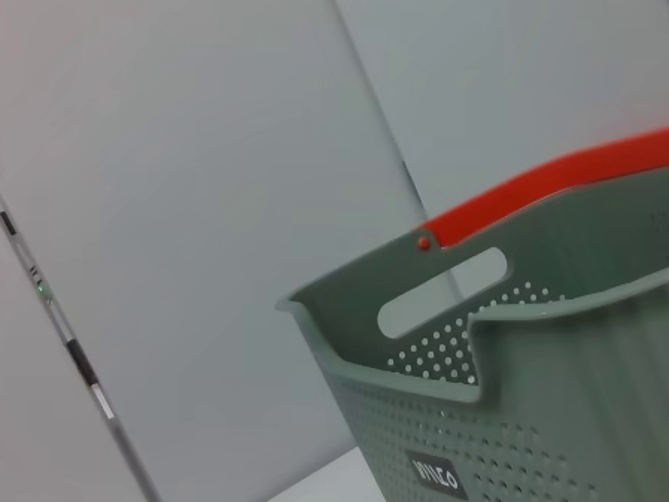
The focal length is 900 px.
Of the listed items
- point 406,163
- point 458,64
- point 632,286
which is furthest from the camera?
point 406,163

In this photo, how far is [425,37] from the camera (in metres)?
0.789

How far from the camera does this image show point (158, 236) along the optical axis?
0.818m

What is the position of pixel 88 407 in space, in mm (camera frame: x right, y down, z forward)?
(-209, 134, 791)

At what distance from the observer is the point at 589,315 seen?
27.9 centimetres

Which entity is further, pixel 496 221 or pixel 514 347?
pixel 496 221

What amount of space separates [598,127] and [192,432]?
440mm

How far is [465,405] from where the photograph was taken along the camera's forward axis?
1.192 feet

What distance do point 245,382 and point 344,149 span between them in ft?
0.796

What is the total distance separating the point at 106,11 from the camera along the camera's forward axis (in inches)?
32.01

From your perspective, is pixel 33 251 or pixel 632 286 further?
pixel 33 251

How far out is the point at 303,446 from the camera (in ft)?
2.792

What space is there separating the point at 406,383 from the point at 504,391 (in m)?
0.083

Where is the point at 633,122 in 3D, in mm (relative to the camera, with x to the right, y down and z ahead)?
(209, -90, 620)

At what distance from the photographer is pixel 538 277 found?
0.656 metres

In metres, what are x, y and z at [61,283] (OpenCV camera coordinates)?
(-0.231, 0.028, 0.790)

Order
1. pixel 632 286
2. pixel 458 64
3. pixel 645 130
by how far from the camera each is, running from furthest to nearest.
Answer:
pixel 458 64
pixel 645 130
pixel 632 286

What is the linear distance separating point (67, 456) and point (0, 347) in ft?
0.351

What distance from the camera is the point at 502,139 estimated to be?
755 mm

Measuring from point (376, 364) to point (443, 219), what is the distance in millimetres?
115

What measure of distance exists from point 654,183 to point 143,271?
0.447m

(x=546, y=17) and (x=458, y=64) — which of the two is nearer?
(x=546, y=17)

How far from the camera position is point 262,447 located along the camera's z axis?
2.751 feet
